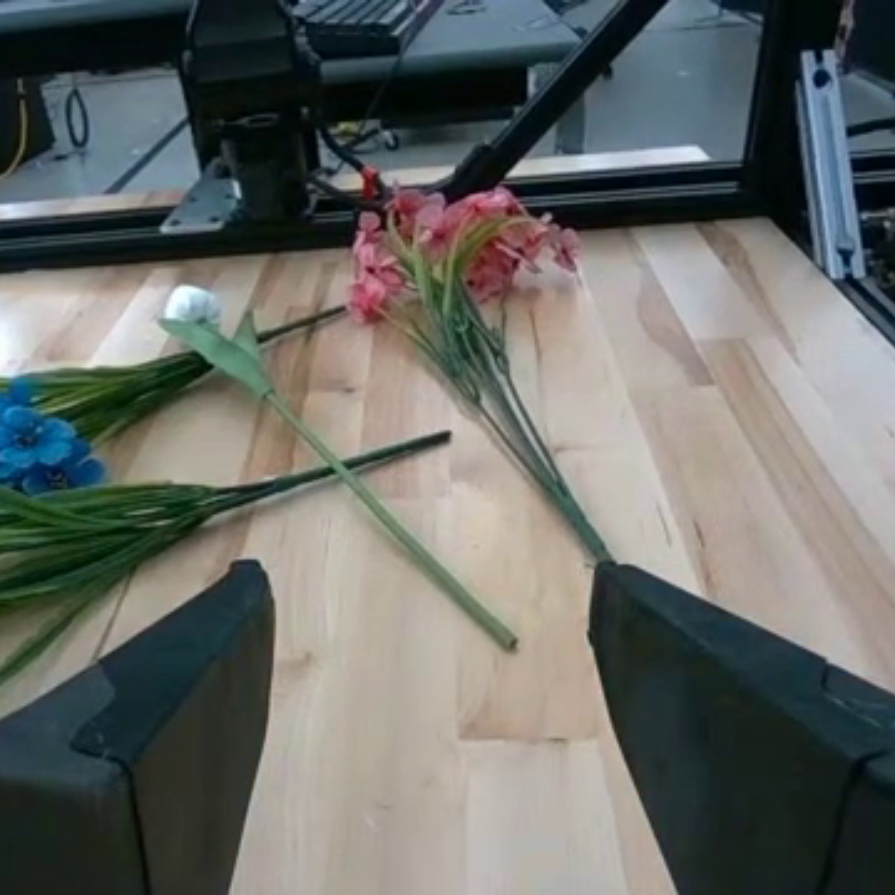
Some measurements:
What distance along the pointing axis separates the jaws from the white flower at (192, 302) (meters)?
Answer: 0.378
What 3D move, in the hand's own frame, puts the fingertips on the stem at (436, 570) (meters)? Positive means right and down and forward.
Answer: 0.018, 0.093, 0.182
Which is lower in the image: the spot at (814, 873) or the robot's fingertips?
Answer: The spot at (814, 873).
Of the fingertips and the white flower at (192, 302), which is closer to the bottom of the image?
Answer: The fingertips.
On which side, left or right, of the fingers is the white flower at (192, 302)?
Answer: left
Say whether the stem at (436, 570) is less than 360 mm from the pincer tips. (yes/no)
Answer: Yes.
